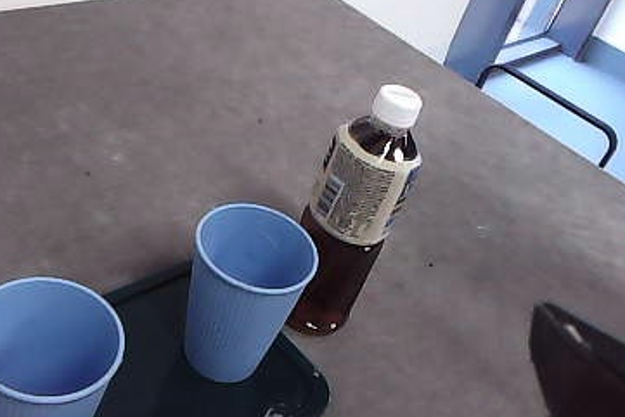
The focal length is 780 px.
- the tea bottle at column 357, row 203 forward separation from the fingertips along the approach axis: 15.7in
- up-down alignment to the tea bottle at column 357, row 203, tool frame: 6.4in down
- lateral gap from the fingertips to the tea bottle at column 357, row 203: 3.2in right
